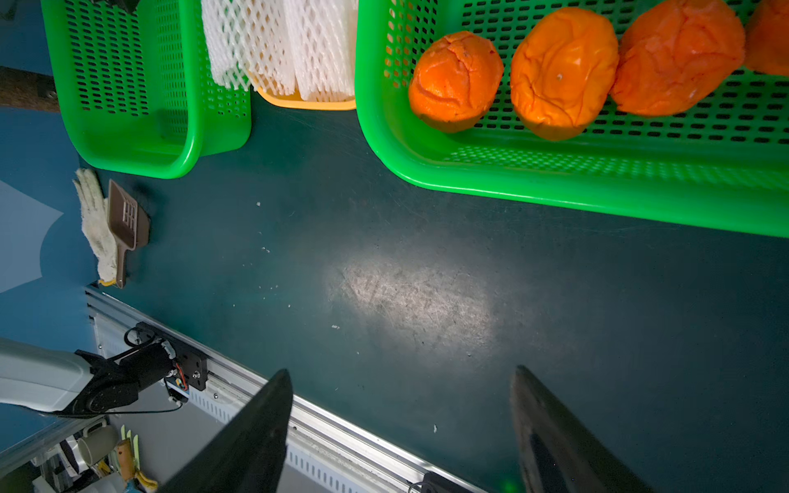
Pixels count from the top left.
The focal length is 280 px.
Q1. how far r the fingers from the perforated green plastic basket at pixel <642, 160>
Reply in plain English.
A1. The fingertips are 236mm from the perforated green plastic basket at pixel <642, 160>.

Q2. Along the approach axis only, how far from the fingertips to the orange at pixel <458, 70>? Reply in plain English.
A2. Close to 160mm.

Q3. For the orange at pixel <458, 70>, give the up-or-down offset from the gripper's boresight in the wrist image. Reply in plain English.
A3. You need 96mm up.

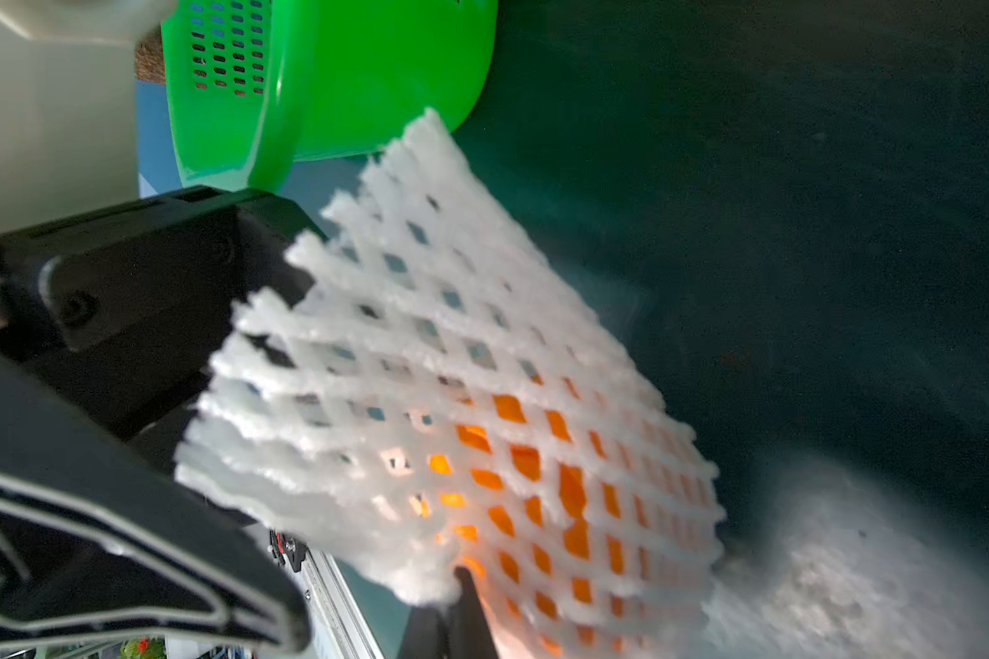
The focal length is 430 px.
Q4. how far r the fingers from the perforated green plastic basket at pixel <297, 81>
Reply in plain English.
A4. The fingertips are 139mm from the perforated green plastic basket.

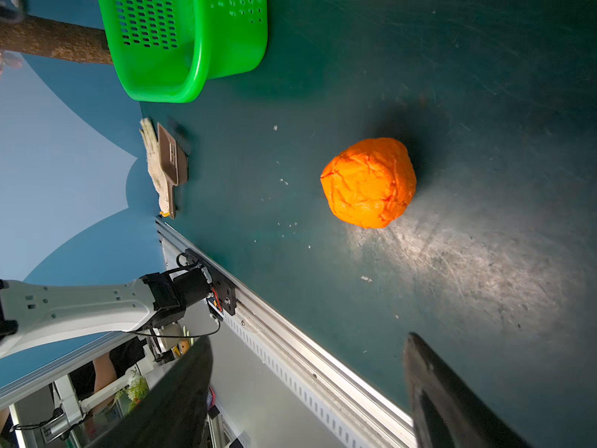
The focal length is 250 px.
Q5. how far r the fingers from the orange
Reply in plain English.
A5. The fingertips are 111mm from the orange.

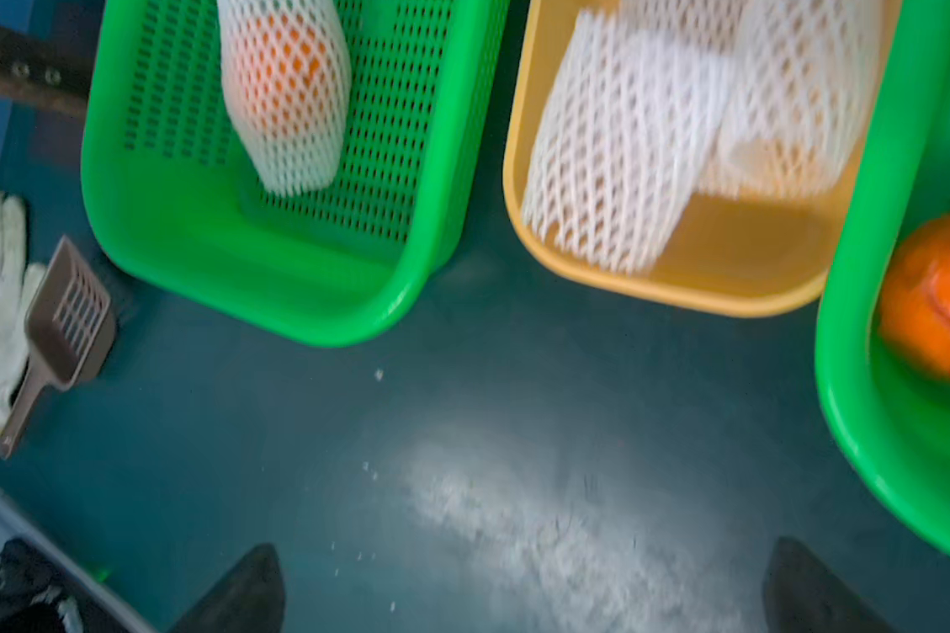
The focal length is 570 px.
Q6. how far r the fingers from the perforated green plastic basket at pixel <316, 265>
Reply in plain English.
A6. The fingertips are 298mm from the perforated green plastic basket at pixel <316, 265>.

